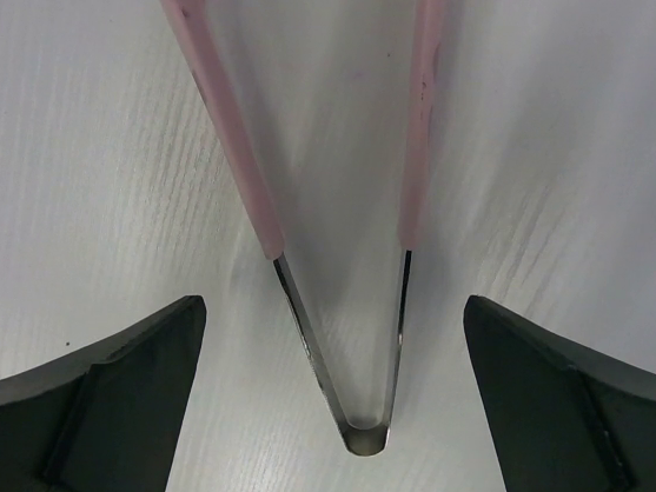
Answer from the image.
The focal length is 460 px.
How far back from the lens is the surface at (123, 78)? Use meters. Depth: 0.150 m.
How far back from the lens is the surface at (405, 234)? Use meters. Depth: 0.158 m.
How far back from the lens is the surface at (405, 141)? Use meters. Depth: 0.149 m.
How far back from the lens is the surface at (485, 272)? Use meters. Depth: 0.160 m.
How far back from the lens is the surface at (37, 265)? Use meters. Depth: 0.173 m.
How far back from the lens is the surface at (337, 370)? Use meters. Depth: 0.176 m.
